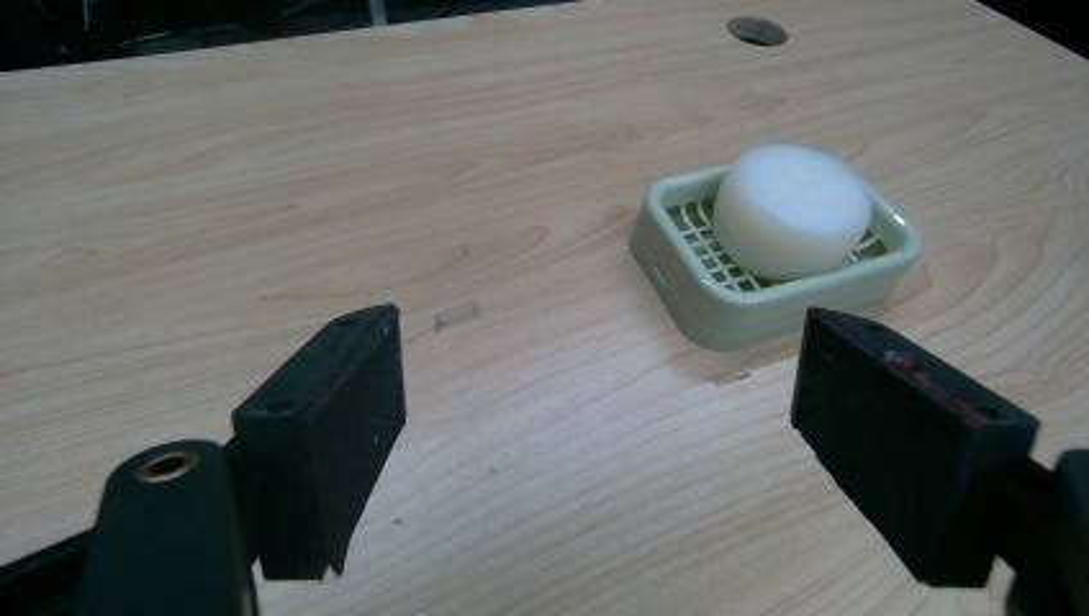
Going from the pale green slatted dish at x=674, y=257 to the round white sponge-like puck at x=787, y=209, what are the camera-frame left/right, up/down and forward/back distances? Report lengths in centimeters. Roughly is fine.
5 centimetres right, 2 centimetres up, 1 centimetre back

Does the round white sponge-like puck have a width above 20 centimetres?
No

